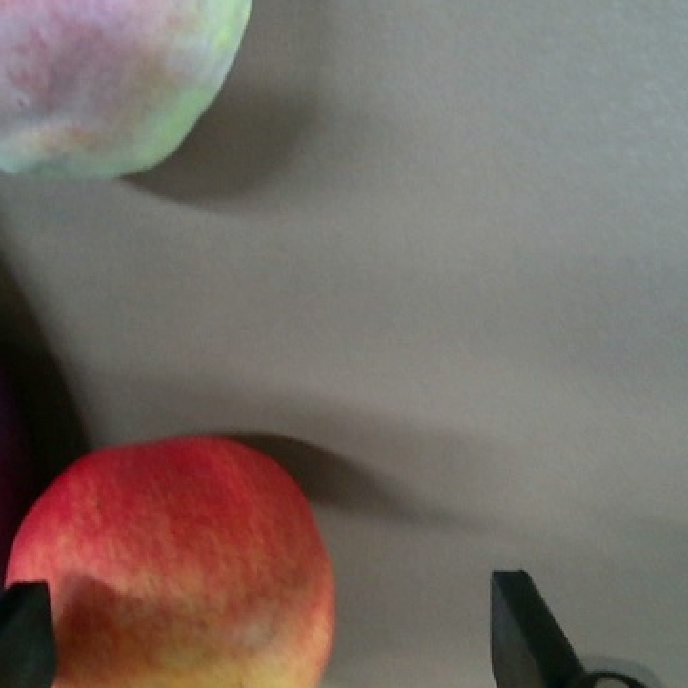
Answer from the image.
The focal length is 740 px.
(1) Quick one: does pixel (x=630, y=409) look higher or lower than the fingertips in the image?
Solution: In the image, pixel (x=630, y=409) appears higher than the fingertips.
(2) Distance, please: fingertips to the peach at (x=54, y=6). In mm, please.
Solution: Estimated at 125 mm.
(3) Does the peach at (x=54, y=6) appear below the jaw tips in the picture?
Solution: No.
